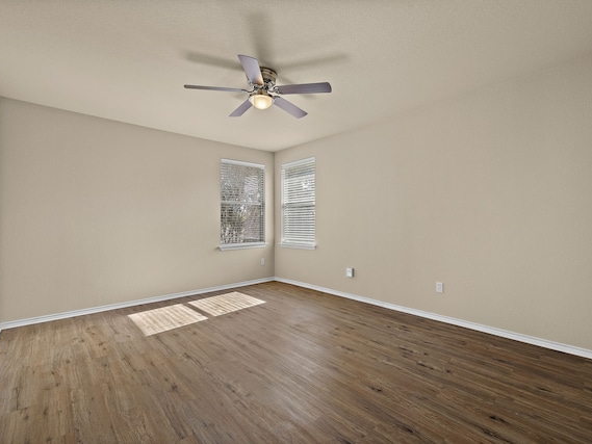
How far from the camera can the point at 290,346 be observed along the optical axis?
110 inches

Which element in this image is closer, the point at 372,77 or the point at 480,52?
the point at 480,52

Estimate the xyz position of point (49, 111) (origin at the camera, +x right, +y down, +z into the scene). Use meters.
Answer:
(-2.89, -1.30, 3.64)

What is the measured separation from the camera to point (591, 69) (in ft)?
7.83

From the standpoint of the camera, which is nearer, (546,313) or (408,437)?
(408,437)

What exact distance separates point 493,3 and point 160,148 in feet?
13.7

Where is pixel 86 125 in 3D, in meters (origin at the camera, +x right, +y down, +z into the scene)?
(-2.62, -1.22, 3.87)

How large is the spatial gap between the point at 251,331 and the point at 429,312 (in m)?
2.07

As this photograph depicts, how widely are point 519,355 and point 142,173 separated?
4.82 m

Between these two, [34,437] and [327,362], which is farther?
[327,362]

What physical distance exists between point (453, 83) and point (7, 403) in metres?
4.35

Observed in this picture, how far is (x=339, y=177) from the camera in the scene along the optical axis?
4565 millimetres

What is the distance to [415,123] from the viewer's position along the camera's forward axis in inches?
141

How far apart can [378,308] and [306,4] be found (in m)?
3.40

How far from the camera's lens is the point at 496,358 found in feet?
7.95

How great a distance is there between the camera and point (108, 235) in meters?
4.05

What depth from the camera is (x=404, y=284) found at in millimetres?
3727

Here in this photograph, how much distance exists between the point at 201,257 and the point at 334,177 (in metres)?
2.49

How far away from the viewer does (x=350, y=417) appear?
1.76 m

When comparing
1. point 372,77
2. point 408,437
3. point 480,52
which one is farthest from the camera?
point 372,77

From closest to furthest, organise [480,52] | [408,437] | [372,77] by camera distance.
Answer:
[408,437], [480,52], [372,77]

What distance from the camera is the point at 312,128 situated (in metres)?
4.32

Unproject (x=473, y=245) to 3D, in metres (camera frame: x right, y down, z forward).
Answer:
(1.89, 0.25, 3.08)
